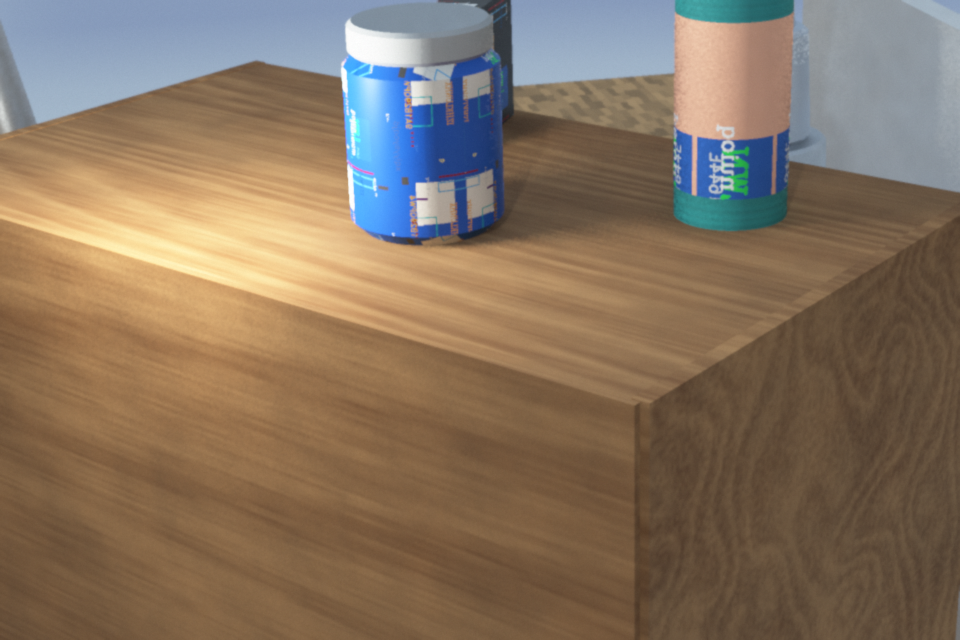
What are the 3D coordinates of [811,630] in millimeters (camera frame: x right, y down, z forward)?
(147, 138, 804)

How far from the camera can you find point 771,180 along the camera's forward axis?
2.688ft

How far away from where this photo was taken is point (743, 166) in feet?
2.663

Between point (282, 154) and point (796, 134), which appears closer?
point (282, 154)

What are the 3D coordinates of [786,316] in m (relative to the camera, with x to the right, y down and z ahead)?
(0.123, -0.001, 0.725)

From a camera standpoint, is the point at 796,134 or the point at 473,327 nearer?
the point at 473,327

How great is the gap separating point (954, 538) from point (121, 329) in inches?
16.78

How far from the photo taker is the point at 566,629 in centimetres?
71.2

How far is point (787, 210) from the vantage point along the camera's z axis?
2.780 ft

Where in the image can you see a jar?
(423, 122)

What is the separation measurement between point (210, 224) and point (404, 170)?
0.111 meters

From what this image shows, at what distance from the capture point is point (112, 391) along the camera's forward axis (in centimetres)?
85.9

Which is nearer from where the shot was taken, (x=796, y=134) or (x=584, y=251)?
(x=584, y=251)

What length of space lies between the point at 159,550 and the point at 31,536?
107mm

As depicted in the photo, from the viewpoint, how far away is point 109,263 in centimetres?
82.9

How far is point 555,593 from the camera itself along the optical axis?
27.94 inches

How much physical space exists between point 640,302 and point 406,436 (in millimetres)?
111

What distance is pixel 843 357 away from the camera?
769mm
